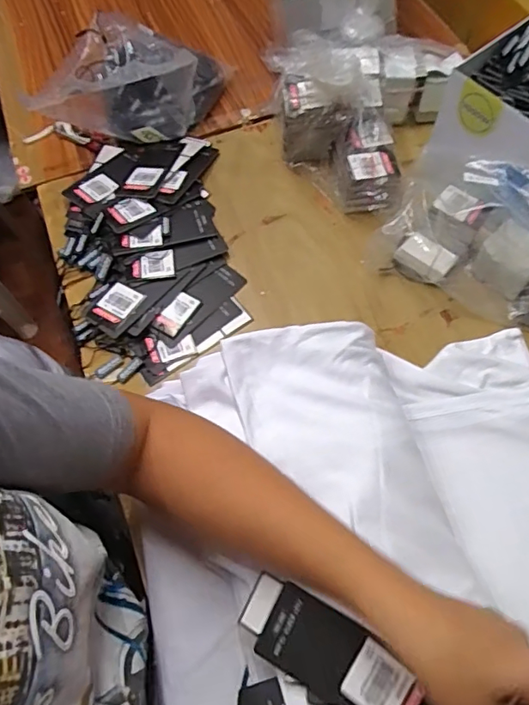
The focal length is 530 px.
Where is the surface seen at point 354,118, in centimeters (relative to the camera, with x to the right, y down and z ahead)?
(9.4, -24.6, 55.6)

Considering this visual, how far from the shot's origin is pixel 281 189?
0.604m

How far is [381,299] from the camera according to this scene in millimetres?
541

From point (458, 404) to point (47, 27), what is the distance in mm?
812

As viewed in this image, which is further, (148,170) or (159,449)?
(148,170)

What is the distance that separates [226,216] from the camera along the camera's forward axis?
23.02 inches

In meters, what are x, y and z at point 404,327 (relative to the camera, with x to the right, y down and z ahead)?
(0.138, -0.025, 0.525)

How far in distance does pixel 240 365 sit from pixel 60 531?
194mm

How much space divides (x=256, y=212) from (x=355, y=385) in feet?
0.854

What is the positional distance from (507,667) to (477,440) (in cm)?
22.1

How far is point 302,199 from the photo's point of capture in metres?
0.595

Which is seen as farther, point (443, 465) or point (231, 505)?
point (443, 465)

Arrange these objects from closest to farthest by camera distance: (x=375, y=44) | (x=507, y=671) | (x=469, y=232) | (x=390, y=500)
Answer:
(x=507, y=671) → (x=390, y=500) → (x=469, y=232) → (x=375, y=44)

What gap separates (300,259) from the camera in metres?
0.564

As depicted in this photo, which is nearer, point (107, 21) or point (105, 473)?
point (105, 473)

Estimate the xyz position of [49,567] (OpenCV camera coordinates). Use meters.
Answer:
(-0.096, 0.096, 0.237)

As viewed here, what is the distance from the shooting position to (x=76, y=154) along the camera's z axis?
2.118 ft

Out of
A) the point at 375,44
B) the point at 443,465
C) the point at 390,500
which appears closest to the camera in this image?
the point at 390,500

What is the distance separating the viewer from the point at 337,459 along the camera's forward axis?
386 millimetres

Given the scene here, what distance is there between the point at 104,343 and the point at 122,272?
0.264 ft

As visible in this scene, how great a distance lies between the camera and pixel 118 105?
23.70 inches

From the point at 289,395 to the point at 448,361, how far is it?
6.93 inches

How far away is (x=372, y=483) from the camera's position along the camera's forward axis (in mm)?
374
